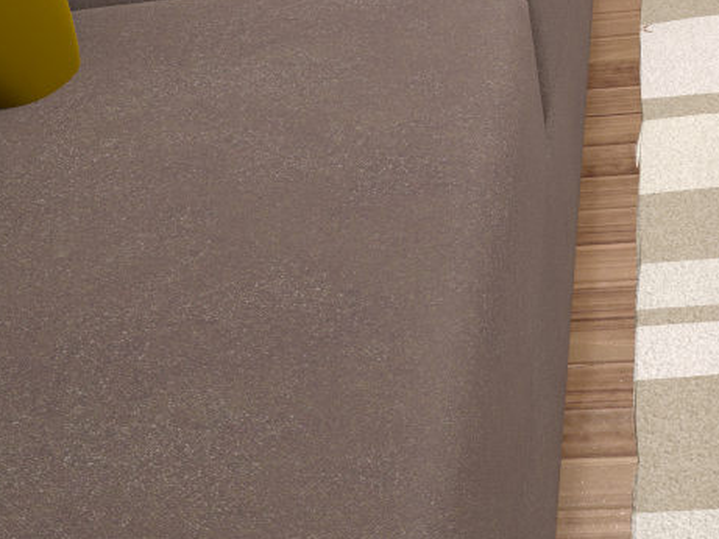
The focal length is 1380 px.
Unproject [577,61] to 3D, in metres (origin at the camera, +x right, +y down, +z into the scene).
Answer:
(0.33, -0.31, 2.08)

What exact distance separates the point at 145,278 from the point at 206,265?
5 cm

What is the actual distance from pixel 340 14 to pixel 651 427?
2.07 feet

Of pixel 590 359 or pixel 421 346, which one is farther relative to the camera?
pixel 590 359

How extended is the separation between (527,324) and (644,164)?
0.90m

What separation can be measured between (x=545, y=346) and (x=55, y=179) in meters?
0.54

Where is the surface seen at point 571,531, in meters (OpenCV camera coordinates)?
(0.25, 0.31, 1.59)

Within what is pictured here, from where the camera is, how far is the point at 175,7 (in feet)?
5.20

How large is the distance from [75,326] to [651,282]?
3.30 feet

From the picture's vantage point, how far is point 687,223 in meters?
2.00

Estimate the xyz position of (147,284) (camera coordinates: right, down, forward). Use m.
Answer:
(-0.17, 0.01, 1.15)

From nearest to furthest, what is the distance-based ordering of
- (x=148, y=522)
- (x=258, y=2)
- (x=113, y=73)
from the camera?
1. (x=148, y=522)
2. (x=113, y=73)
3. (x=258, y=2)

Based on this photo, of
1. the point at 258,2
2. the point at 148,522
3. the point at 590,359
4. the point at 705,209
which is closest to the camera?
the point at 148,522

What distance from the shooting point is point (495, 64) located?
4.52 feet

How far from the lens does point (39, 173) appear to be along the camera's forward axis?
131cm

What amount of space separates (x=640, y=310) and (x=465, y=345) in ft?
2.80

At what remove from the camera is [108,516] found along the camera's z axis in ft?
3.17

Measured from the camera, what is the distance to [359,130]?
129 cm

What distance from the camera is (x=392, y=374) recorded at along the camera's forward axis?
1.03 metres

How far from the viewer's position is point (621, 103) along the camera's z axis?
2289 mm

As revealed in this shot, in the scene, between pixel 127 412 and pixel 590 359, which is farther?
pixel 590 359

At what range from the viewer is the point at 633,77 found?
2.34 metres

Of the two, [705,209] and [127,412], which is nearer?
[127,412]
